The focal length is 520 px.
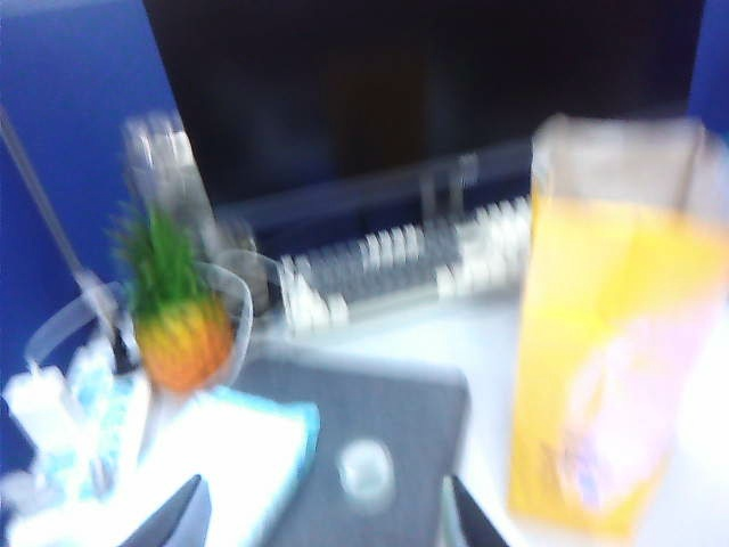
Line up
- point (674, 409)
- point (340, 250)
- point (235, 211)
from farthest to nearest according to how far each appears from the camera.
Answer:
point (340, 250) > point (235, 211) > point (674, 409)

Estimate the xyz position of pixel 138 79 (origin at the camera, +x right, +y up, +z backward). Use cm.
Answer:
(-28.3, 23.5, -62.3)

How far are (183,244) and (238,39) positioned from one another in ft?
0.680

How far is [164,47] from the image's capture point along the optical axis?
484mm

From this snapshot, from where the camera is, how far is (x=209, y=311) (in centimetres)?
56.2

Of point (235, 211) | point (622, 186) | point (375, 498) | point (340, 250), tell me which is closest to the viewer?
point (622, 186)

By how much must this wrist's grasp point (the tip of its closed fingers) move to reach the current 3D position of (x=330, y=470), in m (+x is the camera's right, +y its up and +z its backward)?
(-0.029, -0.132, -0.357)

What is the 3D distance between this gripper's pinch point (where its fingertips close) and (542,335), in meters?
0.246

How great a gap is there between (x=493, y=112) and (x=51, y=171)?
548mm

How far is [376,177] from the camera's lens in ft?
2.004

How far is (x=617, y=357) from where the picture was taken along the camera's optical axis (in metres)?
0.301

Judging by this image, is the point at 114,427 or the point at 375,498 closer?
the point at 375,498

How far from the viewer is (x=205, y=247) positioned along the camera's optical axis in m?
0.605

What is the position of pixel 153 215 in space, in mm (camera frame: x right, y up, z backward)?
(-218, 58, -511)

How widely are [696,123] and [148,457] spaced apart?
3.011 feet

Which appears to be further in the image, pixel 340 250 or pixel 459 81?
pixel 340 250

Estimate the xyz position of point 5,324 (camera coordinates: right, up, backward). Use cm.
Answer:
(-37.8, -5.1, -53.2)

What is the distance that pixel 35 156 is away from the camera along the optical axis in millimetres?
638

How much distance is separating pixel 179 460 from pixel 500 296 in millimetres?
428

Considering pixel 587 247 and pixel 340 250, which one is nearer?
pixel 587 247

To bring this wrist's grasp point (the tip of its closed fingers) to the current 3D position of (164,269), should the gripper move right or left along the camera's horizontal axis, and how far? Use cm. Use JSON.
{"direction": "left", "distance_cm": 20.3}

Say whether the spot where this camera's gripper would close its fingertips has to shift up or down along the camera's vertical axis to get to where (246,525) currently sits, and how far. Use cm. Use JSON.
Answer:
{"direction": "down", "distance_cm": 14.7}

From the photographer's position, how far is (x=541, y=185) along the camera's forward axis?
0.321 m

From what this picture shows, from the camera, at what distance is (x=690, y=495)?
41.4 centimetres

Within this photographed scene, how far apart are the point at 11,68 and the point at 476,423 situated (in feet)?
2.100

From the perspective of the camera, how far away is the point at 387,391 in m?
0.524

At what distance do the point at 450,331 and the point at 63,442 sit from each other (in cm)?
43.0
